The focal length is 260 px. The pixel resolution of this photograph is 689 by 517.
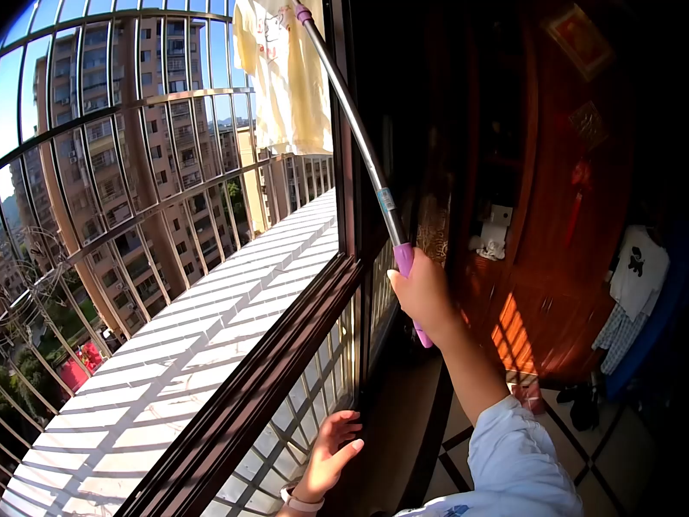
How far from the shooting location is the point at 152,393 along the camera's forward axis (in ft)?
1.542

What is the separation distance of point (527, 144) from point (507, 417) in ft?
3.919

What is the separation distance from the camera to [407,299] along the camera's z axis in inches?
11.87

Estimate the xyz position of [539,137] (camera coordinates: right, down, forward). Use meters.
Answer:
(0.895, -0.566, 0.862)

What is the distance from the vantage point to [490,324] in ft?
4.823

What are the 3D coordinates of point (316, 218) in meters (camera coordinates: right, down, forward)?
(-0.146, -0.209, 1.376)

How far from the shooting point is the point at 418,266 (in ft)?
1.032

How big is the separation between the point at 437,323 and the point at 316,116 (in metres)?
0.715

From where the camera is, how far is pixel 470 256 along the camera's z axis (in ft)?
4.405

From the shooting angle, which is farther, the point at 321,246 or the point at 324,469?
the point at 321,246

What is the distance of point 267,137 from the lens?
35.03 inches

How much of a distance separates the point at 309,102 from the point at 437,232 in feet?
2.655

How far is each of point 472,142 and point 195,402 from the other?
4.571ft

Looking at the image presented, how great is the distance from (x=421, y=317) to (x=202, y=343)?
24.91 inches

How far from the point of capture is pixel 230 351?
2.055ft

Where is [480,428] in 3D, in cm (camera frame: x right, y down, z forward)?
(18.9, 22.4, 26.5)

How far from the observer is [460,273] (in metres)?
1.366

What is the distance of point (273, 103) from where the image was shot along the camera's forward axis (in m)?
0.791

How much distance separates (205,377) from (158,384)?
14.7cm
